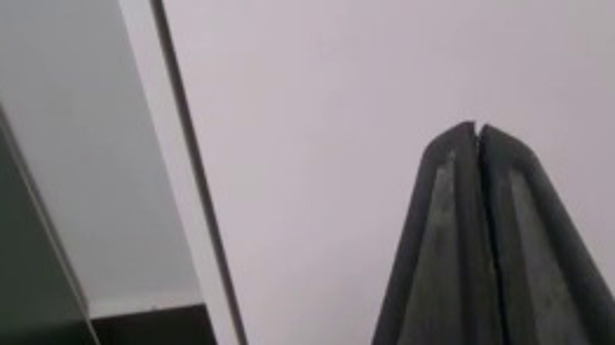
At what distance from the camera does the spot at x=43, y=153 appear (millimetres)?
Roughly 557 millimetres from the viewpoint.
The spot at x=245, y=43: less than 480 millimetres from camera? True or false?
True
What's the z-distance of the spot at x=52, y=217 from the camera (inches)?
That's 23.3 inches.
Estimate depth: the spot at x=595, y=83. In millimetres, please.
Close to 251 millimetres.
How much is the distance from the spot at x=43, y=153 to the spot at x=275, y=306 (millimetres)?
Roughly 305 millimetres.
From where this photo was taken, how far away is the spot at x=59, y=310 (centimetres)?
59.4 centimetres from the camera.
